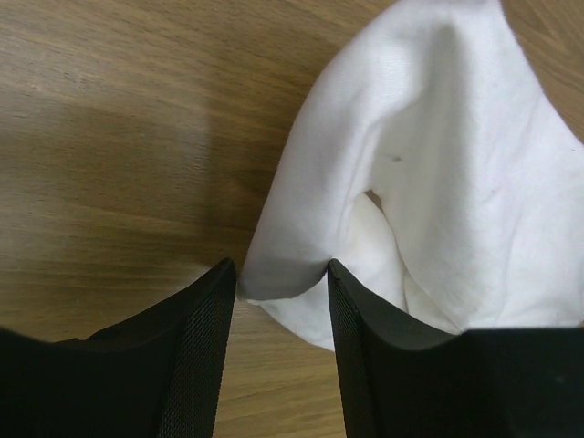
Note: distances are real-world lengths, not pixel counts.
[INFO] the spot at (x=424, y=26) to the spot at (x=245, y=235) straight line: 11 cm
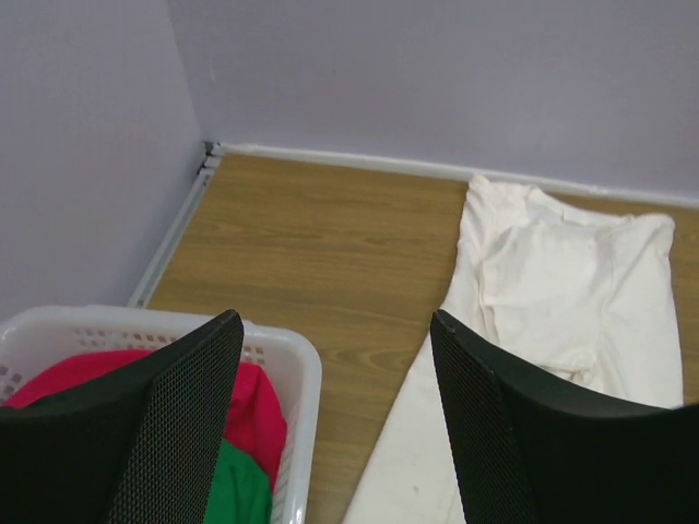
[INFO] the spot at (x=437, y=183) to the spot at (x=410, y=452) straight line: 39 cm
